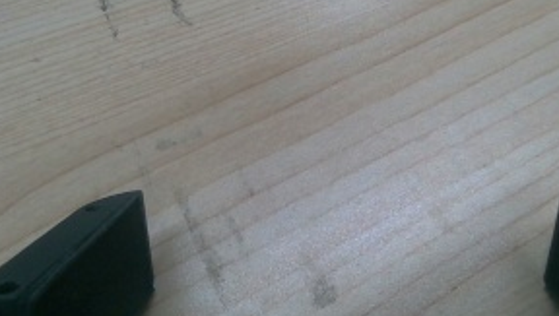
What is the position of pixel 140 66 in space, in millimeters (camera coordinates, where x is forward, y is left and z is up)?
(133, 42, 28)

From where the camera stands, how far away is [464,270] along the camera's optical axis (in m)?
0.10

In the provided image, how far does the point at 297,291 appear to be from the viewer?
98 mm

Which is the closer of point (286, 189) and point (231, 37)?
point (286, 189)

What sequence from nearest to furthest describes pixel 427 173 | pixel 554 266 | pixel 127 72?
pixel 554 266
pixel 427 173
pixel 127 72

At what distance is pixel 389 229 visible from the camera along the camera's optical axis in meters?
0.10

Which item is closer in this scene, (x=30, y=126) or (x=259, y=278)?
(x=259, y=278)

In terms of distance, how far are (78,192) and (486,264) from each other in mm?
106

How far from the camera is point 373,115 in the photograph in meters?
0.12

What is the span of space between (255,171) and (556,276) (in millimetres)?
75

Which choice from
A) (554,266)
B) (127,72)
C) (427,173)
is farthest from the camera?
(127,72)

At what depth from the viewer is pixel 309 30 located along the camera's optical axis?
136 mm

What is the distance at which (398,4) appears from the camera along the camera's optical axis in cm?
13.9

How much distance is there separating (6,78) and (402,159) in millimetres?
120

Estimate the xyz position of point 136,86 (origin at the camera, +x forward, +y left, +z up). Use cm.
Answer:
(12.9, 4.2, 2.1)

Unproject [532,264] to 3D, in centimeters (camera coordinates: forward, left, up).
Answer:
(9.7, -6.2, -2.6)

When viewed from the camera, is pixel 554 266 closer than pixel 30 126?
Yes

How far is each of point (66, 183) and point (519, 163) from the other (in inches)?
4.78

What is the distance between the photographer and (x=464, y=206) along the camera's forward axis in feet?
0.34

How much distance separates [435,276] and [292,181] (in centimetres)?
4.3

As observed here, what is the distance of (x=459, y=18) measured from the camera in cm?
13.5

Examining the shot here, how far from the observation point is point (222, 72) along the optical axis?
0.13 meters

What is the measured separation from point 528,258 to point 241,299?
71 millimetres
